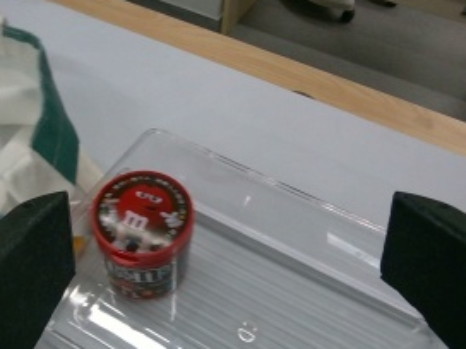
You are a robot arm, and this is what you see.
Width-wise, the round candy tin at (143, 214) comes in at 57 mm.
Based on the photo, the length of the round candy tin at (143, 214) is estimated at 89 mm.
